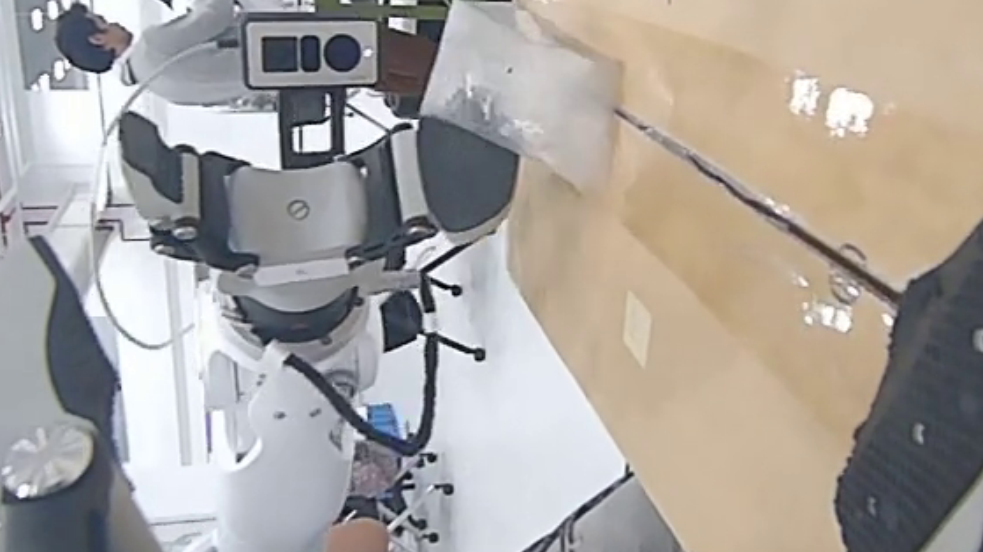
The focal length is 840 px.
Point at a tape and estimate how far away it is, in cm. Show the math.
Location: (533, 97)
Opposite edges: (502, 145), (552, 40)
Apparent size = sqrt((552 - 502)**2 + (145 - 40)**2) = 116 px
Real size ~ 4.4 cm
Distance = focal length * real size / apparent size = 840 * 4.4 / 116 = 31.9 cm
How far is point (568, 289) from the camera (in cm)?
34.1
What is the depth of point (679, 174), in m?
0.24
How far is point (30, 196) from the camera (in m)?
6.48
